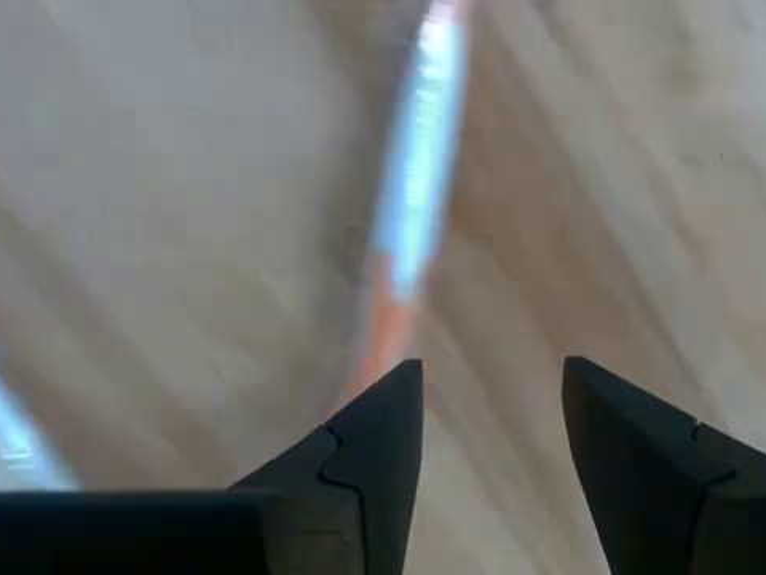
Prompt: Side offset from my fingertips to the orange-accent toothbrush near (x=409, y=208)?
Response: Left 0.021 meters

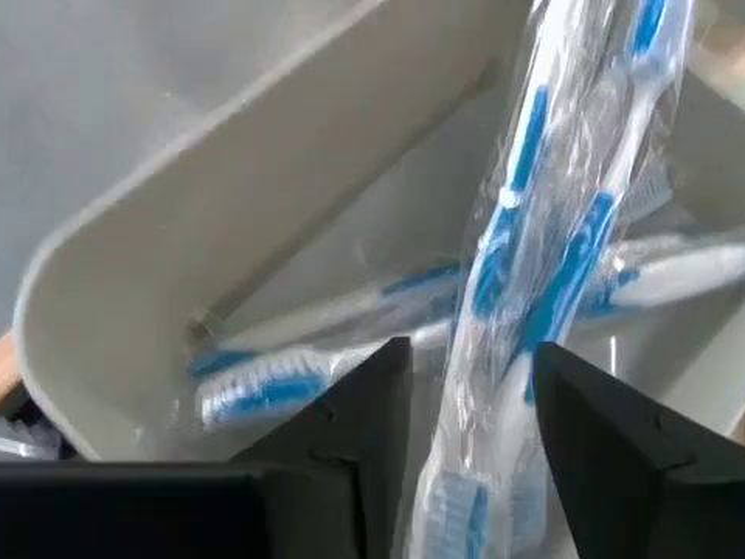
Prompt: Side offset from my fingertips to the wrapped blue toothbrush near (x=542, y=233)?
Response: Right 0.019 meters

